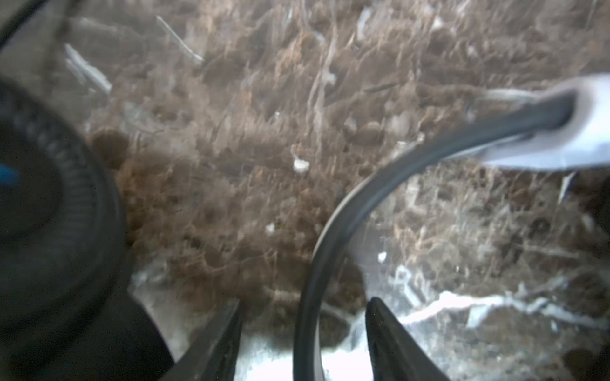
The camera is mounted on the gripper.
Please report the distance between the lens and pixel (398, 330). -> 6.4 cm
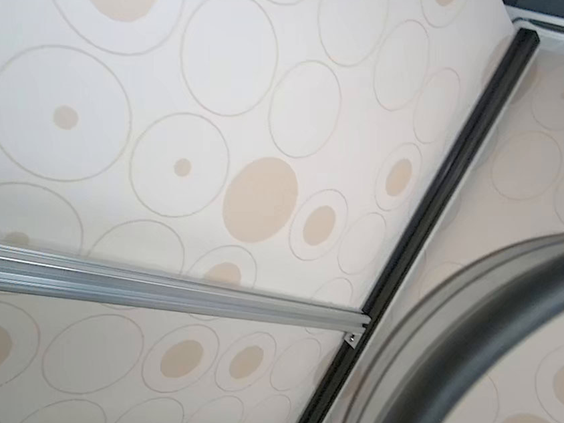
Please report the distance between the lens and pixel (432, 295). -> 7.7 cm
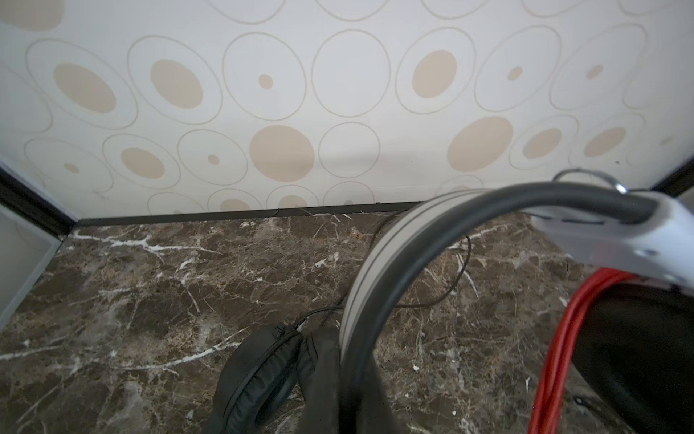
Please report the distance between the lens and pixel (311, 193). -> 46.7 cm
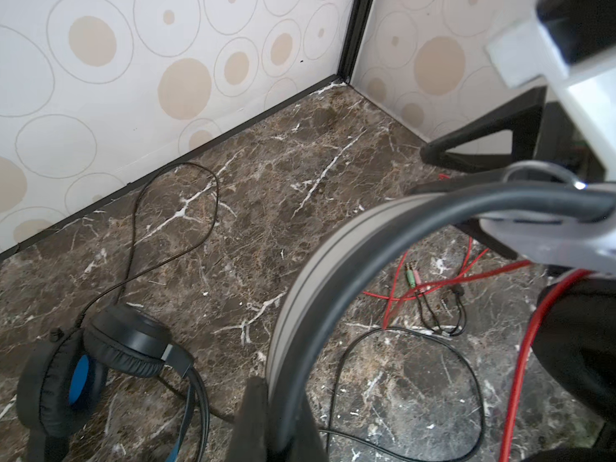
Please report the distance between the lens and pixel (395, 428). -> 37.3 cm
